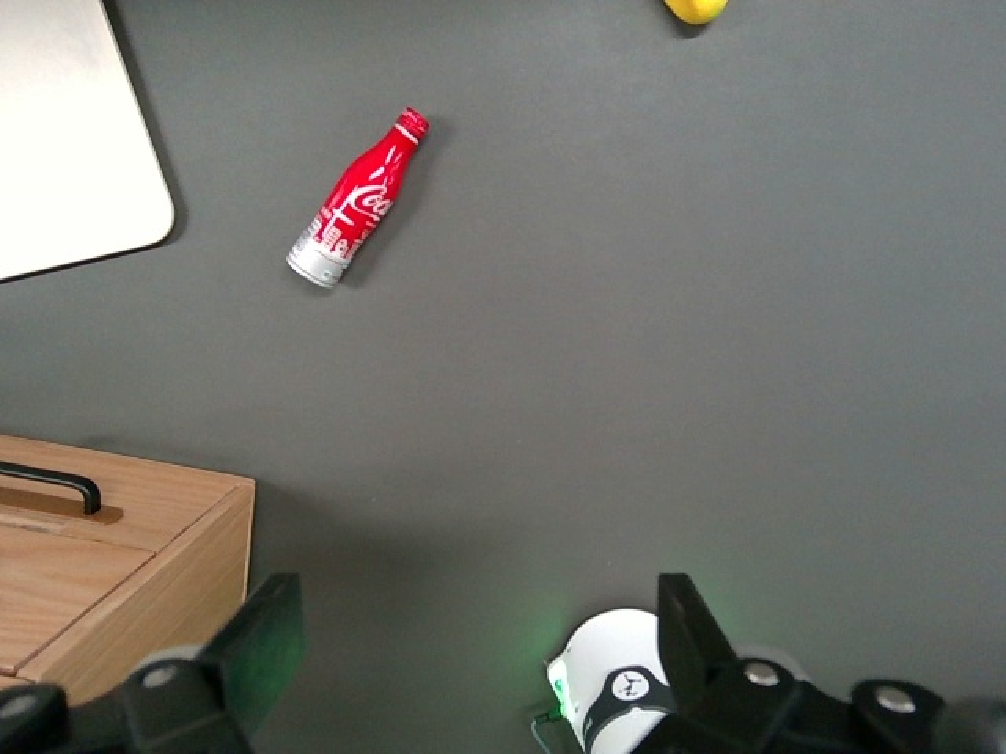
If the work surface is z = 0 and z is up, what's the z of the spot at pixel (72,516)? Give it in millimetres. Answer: 130
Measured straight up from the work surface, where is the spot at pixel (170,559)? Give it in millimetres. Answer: 163
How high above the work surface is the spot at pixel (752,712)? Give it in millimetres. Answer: 554
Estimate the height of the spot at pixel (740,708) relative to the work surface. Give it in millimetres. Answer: 553
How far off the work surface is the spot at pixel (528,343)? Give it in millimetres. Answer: 0
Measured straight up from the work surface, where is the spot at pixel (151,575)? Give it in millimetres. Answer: 189
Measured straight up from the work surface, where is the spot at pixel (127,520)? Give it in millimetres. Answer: 122
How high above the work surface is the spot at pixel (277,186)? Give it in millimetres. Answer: 0
